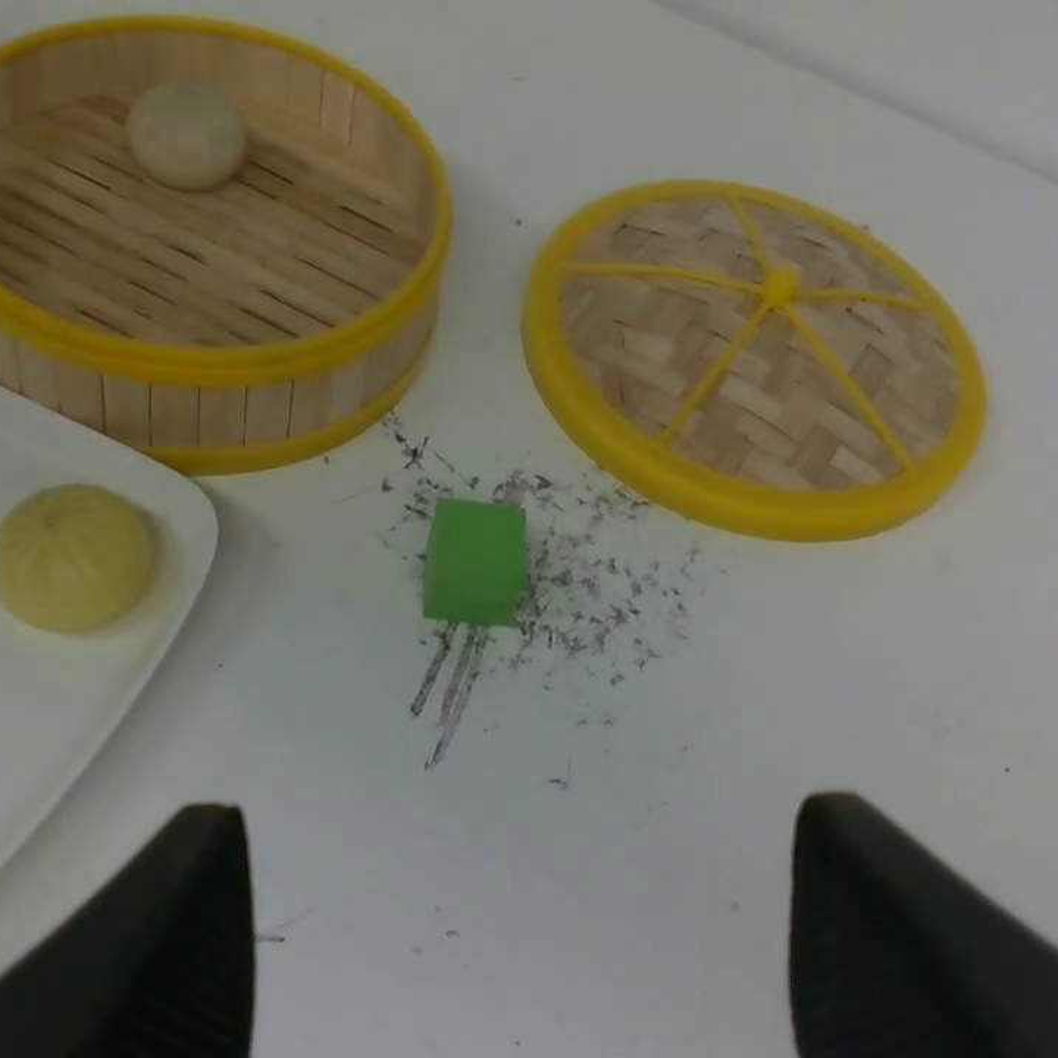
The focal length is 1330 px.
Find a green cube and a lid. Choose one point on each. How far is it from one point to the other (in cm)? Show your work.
Green cube: at (472, 560), depth ~ 49.8 cm
Lid: at (753, 362), depth ~ 59.0 cm
Difference across the image ~ 15.2 cm
Depth difference = 59.0 - 49.8 = 9.2 cm
Straight-line distance = sqrt(difference across the image**2 + depth difference**2) = sqrt(15.2**2 + 9.2**2) = 17.8 cm
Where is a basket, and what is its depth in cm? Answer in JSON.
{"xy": [210, 318], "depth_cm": 56.1}
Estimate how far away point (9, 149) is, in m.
0.598
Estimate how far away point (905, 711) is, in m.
0.527
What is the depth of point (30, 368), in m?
0.513
